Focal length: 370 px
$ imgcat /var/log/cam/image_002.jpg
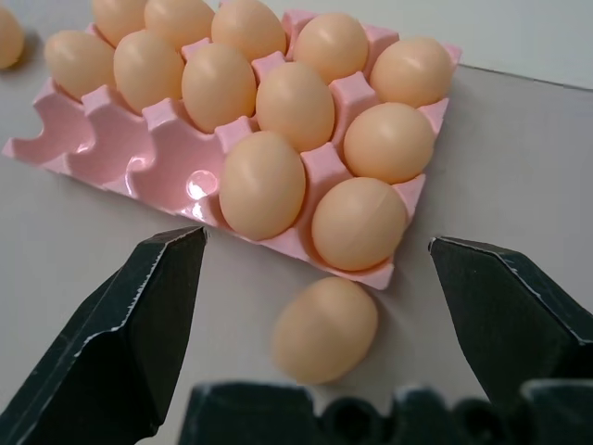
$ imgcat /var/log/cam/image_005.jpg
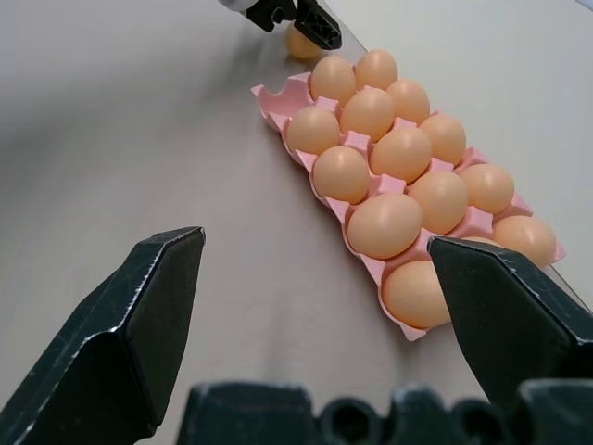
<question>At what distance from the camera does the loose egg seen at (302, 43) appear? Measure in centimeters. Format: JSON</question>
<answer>{"answer_cm": 36.9}</answer>
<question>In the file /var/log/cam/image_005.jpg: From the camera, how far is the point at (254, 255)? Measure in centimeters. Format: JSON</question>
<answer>{"answer_cm": 25.2}</answer>
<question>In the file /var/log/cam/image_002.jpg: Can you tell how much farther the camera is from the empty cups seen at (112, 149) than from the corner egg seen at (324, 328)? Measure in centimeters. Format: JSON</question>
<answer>{"answer_cm": 6.9}</answer>
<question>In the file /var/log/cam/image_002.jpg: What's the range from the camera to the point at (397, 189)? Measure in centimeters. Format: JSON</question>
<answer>{"answer_cm": 16.2}</answer>
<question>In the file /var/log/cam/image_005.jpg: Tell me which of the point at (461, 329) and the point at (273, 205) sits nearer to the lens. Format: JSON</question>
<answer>{"answer": "point at (461, 329)"}</answer>
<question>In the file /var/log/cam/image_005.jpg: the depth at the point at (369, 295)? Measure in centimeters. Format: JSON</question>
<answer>{"answer_cm": 24.4}</answer>
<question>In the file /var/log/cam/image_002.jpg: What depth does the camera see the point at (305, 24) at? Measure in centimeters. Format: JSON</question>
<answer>{"answer_cm": 20.9}</answer>
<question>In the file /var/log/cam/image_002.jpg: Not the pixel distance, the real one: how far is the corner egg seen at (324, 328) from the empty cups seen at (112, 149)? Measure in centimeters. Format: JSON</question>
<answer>{"answer_cm": 16.2}</answer>
